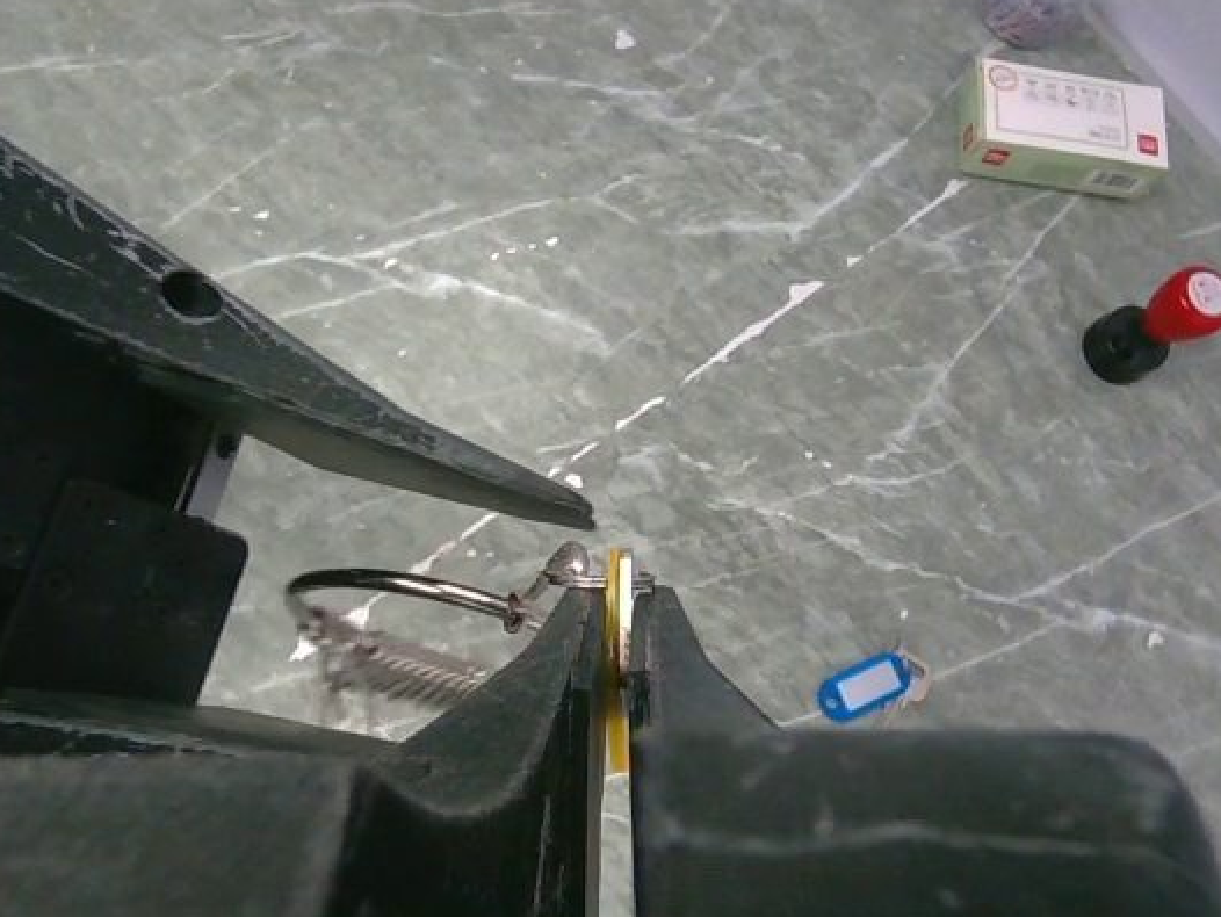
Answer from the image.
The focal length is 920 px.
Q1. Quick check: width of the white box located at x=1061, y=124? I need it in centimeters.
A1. 6.3 centimeters

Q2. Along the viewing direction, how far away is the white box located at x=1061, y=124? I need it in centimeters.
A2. 50.6 centimeters

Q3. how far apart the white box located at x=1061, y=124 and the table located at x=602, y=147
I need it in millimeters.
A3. 257 millimeters

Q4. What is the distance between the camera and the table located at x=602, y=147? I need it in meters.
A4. 0.495 meters

